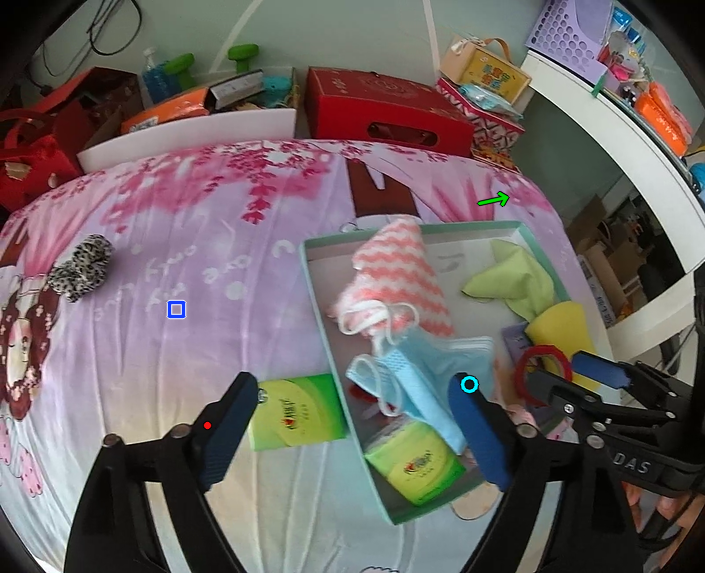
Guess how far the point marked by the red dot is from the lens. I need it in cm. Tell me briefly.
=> The camera is 7.0 cm from the point marked by the red dot.
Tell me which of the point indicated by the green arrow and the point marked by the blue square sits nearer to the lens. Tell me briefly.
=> The point marked by the blue square is nearer.
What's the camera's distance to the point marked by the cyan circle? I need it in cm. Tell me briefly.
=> I'd estimate 9.8 cm.
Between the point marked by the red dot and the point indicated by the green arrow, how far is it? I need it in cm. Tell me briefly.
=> Around 47.3 cm, point to point.
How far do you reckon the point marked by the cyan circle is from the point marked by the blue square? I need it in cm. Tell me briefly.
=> Close to 22.3 cm.
